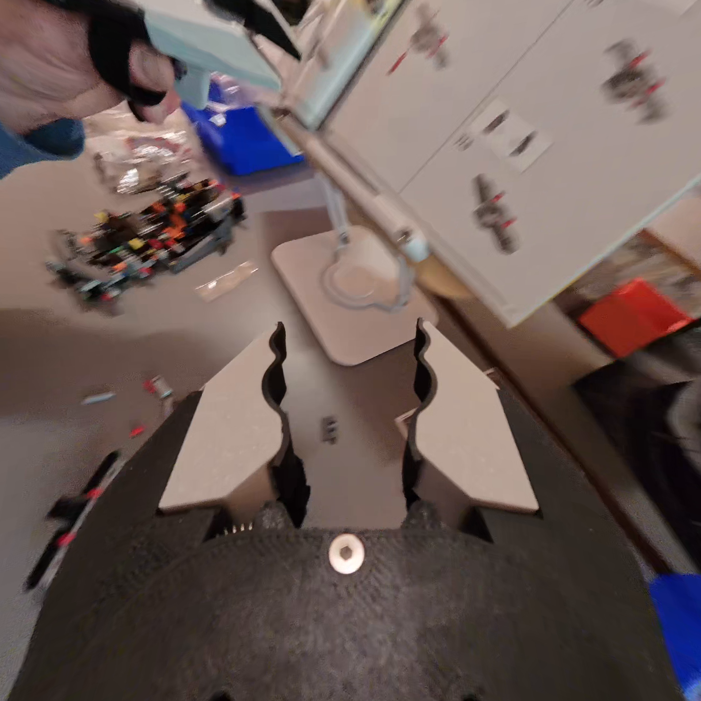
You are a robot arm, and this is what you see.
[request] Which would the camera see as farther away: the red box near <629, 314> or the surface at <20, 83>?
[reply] The red box near <629, 314>.
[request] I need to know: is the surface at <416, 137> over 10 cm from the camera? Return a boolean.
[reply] True
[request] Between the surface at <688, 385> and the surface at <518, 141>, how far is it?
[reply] 28.5 cm.
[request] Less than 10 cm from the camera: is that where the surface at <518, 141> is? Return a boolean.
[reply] False
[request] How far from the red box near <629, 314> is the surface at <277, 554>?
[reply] 226.0 cm.
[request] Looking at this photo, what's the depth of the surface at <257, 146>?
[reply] 49.0 cm.
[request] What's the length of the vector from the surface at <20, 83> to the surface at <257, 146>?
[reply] 36.1 cm.
